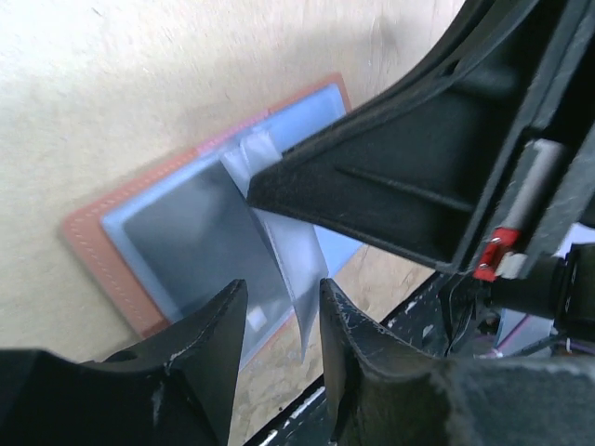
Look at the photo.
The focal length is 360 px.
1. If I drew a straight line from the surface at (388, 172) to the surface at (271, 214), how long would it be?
I'd say 6.5 centimeters.
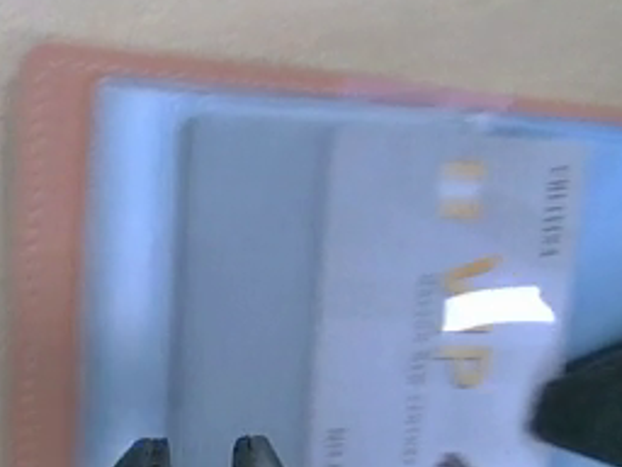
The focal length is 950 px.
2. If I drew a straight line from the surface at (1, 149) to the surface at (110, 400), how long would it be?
I'd say 4.9 centimeters.
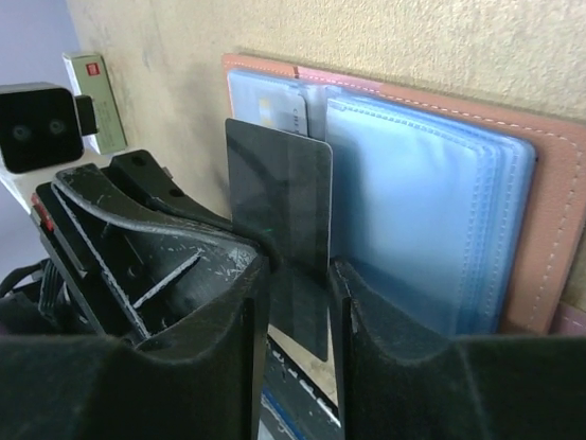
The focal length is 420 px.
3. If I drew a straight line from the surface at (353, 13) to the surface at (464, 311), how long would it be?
I'd say 8.9 centimeters.
